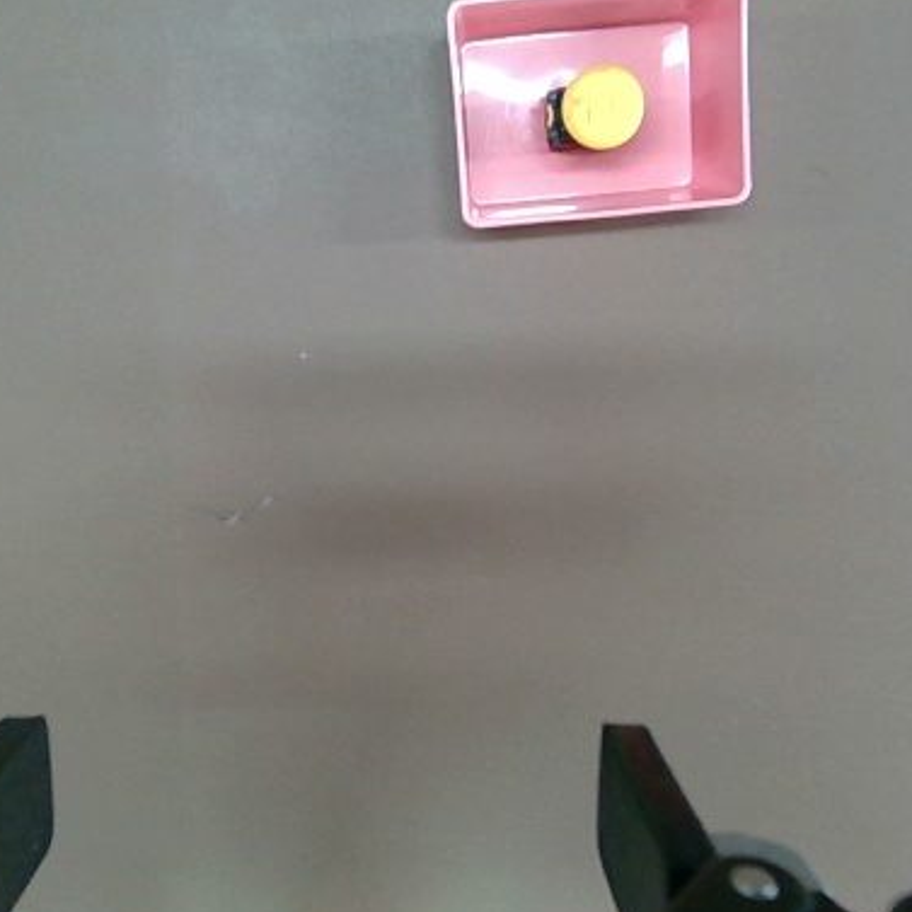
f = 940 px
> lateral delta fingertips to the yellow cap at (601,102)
11.1 cm to the right
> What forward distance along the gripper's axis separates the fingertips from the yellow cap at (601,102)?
30.1 cm
